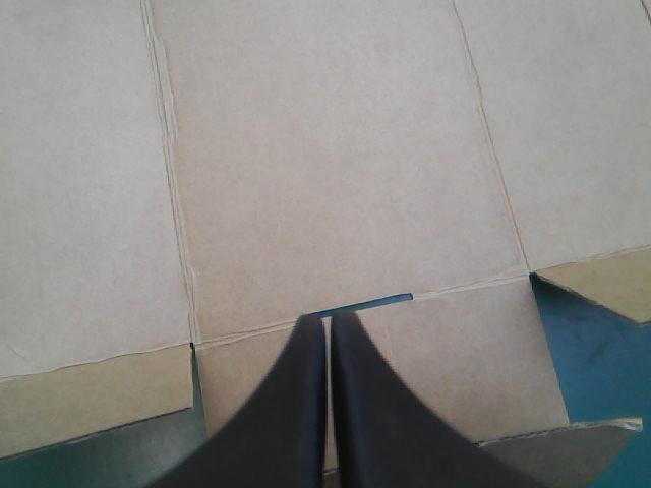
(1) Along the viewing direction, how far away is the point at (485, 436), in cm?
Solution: Approximately 25.1 cm.
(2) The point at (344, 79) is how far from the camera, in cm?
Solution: Approximately 29.0 cm.
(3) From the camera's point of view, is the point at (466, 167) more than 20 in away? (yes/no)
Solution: No.
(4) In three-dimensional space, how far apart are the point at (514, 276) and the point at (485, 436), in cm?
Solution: Approximately 8.1 cm.
